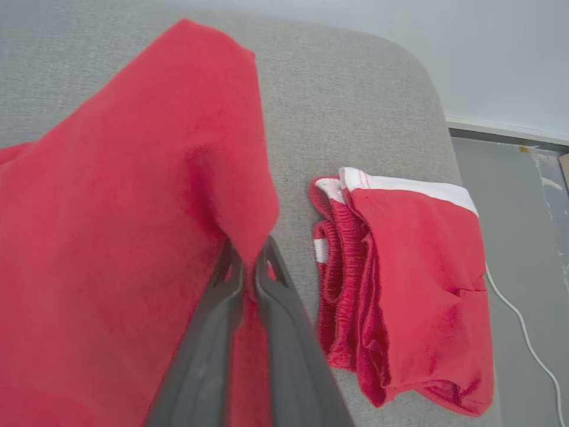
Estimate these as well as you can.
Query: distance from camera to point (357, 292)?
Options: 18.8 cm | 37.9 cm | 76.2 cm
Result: 18.8 cm
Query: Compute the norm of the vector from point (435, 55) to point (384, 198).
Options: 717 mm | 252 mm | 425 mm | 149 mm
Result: 425 mm
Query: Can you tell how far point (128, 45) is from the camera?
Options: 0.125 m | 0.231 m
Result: 0.231 m
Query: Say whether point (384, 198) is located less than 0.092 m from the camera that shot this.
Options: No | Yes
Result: No
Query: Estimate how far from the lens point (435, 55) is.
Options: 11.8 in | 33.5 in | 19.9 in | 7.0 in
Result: 19.9 in
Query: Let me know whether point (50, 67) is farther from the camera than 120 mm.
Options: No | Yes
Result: Yes
